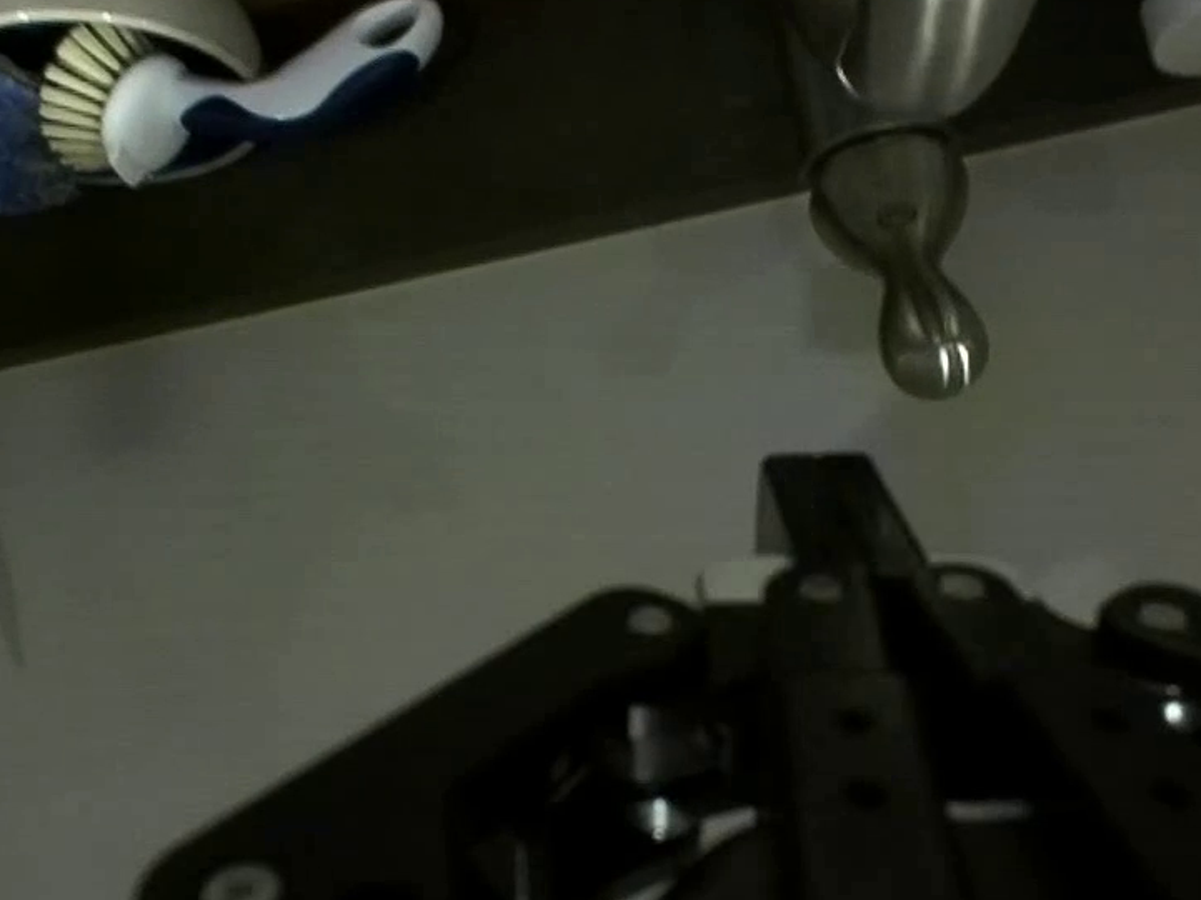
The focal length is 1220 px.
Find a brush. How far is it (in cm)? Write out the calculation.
Pixel: (127, 104)
Endpoints: (39, 111), (414, 77)
Span in pixels = √((414 − 39)² + (111 − 77)²) = 377 px
Actual span ≈ 13.9 cm
Depth = focal length × actual span ÷ span in pixels = 1220 × 13.9 ÷ 377 = 45.0 cm
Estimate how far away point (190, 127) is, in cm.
47.2
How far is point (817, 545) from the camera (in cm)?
13.9
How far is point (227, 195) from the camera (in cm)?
54.3
